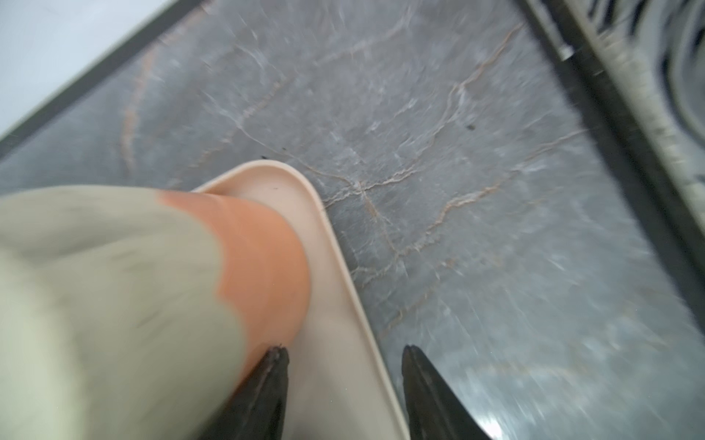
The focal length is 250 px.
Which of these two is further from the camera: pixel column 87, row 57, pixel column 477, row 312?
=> Pixel column 87, row 57
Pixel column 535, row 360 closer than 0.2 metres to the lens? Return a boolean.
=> True
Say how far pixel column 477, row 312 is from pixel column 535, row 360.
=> 0.032 metres
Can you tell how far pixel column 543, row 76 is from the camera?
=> 0.118 metres
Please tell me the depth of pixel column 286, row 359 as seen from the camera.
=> 0.094 metres
